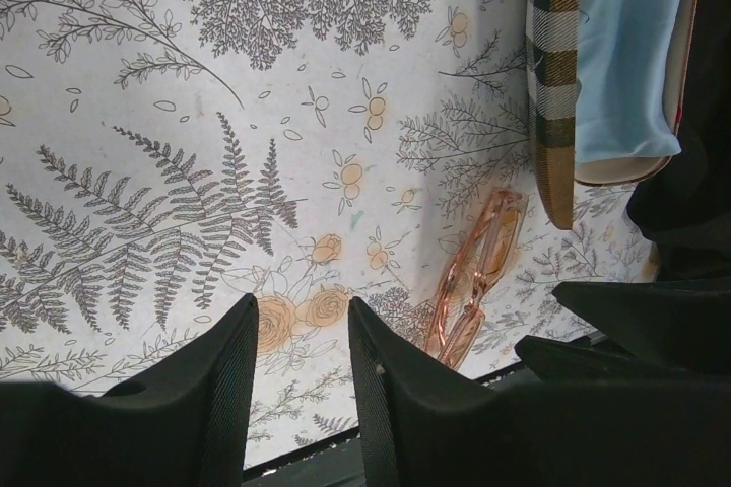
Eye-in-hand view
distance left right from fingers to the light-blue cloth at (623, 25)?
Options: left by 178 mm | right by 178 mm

right by 178 mm

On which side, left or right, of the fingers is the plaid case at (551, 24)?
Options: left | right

right

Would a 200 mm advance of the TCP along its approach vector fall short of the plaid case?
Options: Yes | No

No

